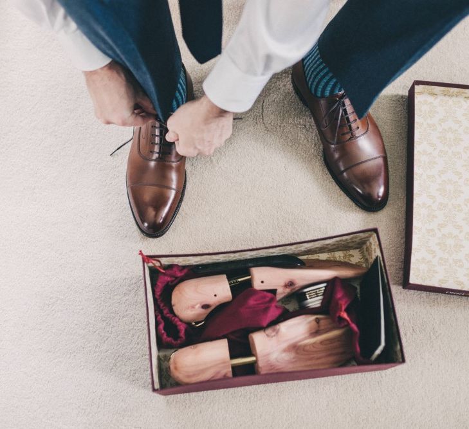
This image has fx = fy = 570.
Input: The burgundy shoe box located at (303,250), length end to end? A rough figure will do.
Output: 395 mm
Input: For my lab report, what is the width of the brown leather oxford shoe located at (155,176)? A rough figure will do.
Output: 103 mm
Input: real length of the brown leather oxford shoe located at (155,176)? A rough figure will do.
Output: 300 mm
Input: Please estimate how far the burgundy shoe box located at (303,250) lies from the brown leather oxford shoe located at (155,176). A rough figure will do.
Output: 289 mm
